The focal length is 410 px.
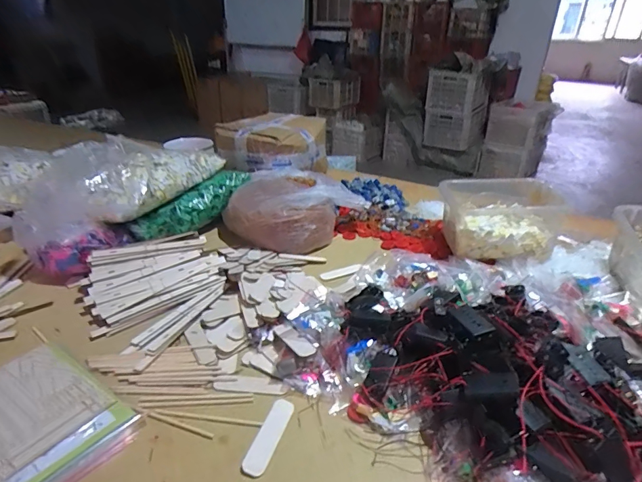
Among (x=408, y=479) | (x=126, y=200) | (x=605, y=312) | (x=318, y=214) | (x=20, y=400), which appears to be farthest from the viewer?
(x=318, y=214)

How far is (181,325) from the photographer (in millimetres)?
656

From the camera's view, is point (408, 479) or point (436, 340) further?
point (436, 340)

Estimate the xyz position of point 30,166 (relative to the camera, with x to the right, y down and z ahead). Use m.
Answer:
(-0.683, -0.176, 0.951)

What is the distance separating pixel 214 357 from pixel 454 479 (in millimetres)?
355

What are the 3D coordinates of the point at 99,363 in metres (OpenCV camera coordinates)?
(-0.322, 0.177, 0.588)

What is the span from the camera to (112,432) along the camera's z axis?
1.597 feet

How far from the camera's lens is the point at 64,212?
0.757 meters

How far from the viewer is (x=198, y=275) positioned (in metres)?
0.751

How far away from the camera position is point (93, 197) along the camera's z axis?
0.786 metres

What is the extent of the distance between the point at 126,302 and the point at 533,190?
0.855 meters

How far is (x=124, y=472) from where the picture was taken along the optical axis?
0.453m

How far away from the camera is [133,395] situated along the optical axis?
0.547 m

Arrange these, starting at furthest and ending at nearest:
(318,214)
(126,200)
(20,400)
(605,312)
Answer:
(318,214), (126,200), (605,312), (20,400)

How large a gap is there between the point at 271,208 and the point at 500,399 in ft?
1.830

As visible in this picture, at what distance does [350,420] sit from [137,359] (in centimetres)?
31.9

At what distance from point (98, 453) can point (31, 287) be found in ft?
1.384

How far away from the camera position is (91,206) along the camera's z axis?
2.515 feet

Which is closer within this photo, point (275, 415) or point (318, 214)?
point (275, 415)

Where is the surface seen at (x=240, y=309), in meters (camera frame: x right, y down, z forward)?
(-0.137, 0.115, 0.687)

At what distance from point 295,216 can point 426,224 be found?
0.340 m

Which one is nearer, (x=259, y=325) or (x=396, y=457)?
(x=396, y=457)

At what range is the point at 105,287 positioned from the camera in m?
0.697
